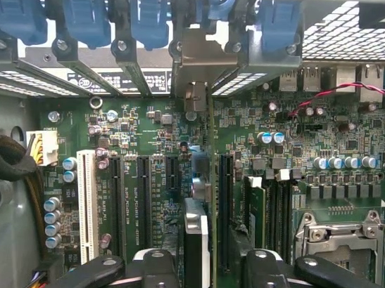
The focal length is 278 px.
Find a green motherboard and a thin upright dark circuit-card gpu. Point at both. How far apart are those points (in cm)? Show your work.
Green motherboard: at (304, 137), depth ≈ 21.7 cm
Thin upright dark circuit-card gpu: at (195, 257), depth ≈ 13.0 cm
Gap across the image ≈ 10.5 cm
Depth gap = 21.7 - 13.0 = 8.7 cm
Total distance = sqrt(gap across the image^2 + depth gap^2) = sqrt(10.5^2 + 8.7^2) = 13.6 cm
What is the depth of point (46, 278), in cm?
18.5
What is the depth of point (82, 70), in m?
0.113
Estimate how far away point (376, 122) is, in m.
0.221
